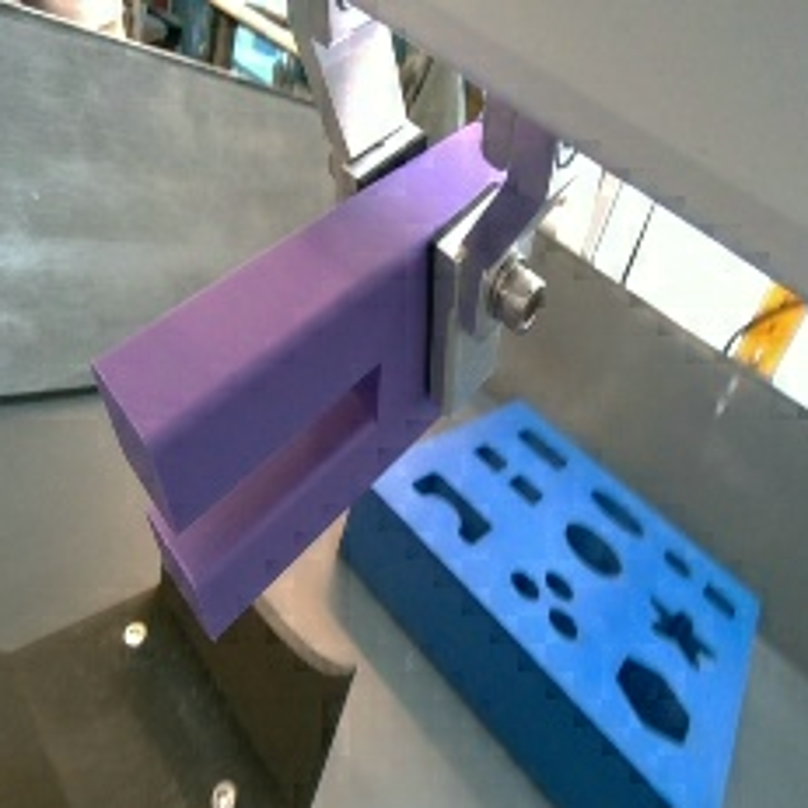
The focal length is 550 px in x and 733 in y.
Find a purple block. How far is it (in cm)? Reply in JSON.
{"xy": [253, 410], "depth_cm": 10.4}
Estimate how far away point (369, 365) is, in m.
0.127
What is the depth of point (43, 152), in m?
0.376
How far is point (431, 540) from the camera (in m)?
0.320
